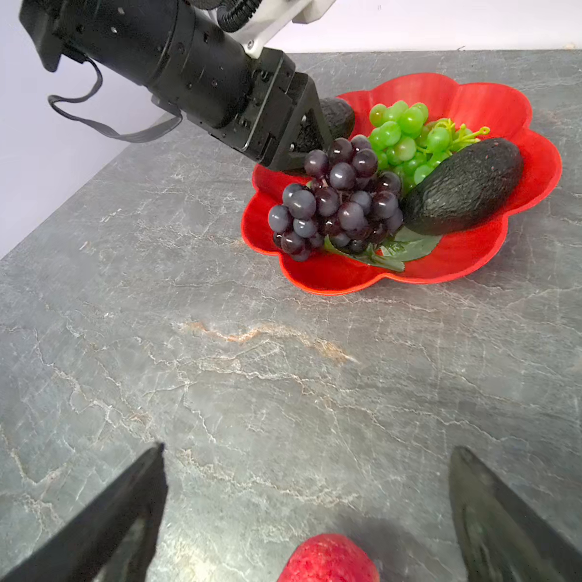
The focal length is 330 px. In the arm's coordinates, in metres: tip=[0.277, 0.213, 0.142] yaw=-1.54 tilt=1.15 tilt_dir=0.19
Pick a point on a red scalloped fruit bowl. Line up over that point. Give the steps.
Red scalloped fruit bowl: pixel (476, 104)
Spot straight below the gripper: (373, 507)
Gap right in the picture ≈ 0.137 m
Gap up in the picture ≈ 0.277 m
Picture right, in the arm's axes = (cos(yaw), sin(yaw)) = (cos(-1.54), sin(-1.54)) = (0.031, -1.000)
Picture up, in the arm's axes = (-sin(yaw), cos(yaw)) = (1.000, 0.031)
Move = gap right × picture right + gap up × picture up = 0.137 × (0.031, -1.000) + 0.277 × (1.000, 0.031) = (0.281, -0.128) m
Goal = tip + move = (0.277, 0.213) + (0.281, -0.128) = (0.558, 0.085) m
Length of the move = √(0.281² + (-0.128)²) = 0.309 m
Already lined up (within 0.02 m)? 0.309 ≥ 0.02, so no
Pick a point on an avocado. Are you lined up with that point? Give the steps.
Avocado: pixel (470, 185)
Spot straight below the gripper: (373, 507)
Gap right in the picture ≈ 0.100 m
Gap up in the picture ≈ 0.173 m
Picture right, in the arm's axes = (cos(yaw), sin(yaw)) = (cos(-1.54), sin(-1.54)) = (0.031, -1.000)
Picture up, in the arm's axes = (-sin(yaw), cos(yaw)) = (1.000, 0.031)
Move = gap right × picture right + gap up × picture up = 0.100 × (0.031, -1.000) + 0.173 × (1.000, 0.031) = (0.176, -0.095) m
Goal = tip + move = (0.277, 0.213) + (0.176, -0.095) = (0.453, 0.118) m
Length of the move = √(0.176² + (-0.095)²) = 0.200 m
Lined up (within 0.02 m)? 0.200 ≥ 0.02, so no
